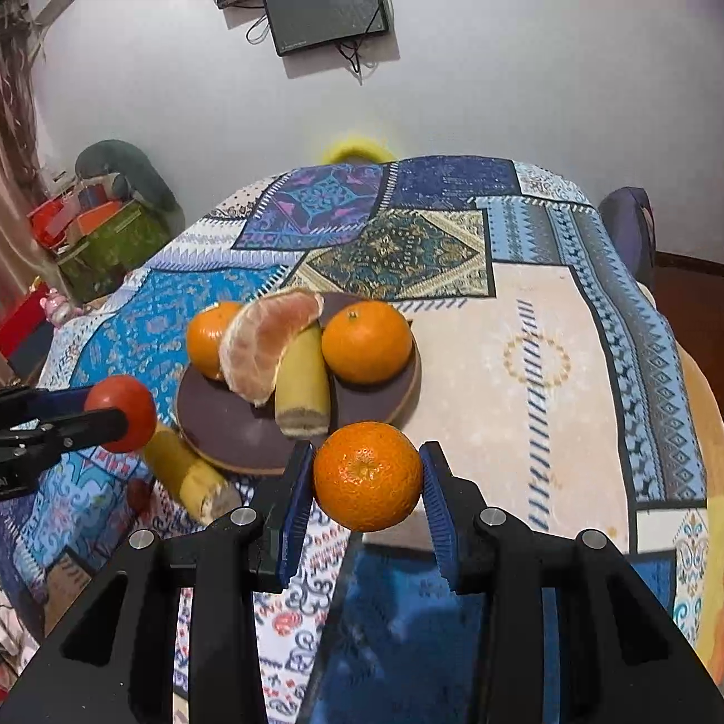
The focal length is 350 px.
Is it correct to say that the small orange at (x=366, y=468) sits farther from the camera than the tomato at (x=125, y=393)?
no
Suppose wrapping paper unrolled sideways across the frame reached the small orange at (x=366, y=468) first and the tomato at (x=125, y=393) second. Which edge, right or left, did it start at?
right
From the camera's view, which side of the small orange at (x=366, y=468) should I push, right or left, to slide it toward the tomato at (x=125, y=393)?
right
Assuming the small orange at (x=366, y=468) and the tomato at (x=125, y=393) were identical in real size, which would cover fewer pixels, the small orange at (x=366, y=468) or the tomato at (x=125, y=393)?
the tomato
